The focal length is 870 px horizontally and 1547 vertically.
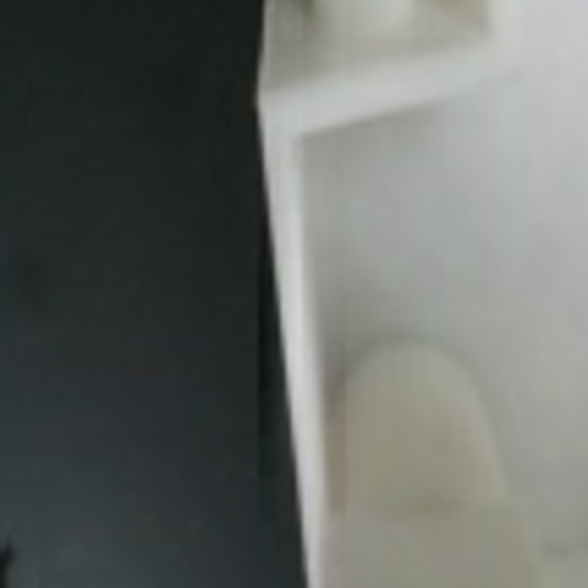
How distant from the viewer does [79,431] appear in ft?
0.527

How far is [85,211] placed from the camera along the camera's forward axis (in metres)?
0.149

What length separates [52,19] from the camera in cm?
14.1

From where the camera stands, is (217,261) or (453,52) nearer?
(453,52)

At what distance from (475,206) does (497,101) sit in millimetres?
11

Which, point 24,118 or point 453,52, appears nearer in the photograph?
point 453,52

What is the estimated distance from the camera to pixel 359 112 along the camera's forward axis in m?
0.109

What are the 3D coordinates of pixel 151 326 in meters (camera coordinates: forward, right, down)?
(0.155, -0.025, 0.003)

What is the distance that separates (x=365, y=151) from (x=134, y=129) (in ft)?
0.128

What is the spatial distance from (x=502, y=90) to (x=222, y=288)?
5.2 cm

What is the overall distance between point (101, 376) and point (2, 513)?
2.6 centimetres

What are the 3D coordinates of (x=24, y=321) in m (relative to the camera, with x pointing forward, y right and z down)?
(0.155, -0.047, 0.003)

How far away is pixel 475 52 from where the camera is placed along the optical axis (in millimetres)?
108

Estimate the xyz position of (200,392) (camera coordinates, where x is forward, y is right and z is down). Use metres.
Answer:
(0.158, -0.017, 0.010)

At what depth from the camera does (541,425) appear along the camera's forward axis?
0.152 metres

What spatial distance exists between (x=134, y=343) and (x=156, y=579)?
1.13 inches

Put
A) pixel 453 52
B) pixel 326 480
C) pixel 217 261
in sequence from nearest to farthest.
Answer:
pixel 453 52, pixel 326 480, pixel 217 261

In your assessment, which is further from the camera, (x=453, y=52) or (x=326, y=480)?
(x=326, y=480)

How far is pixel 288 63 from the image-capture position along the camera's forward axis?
113 mm

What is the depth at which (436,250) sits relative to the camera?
5.67 inches

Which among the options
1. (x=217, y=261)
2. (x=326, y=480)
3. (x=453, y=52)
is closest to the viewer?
(x=453, y=52)

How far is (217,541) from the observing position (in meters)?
0.166
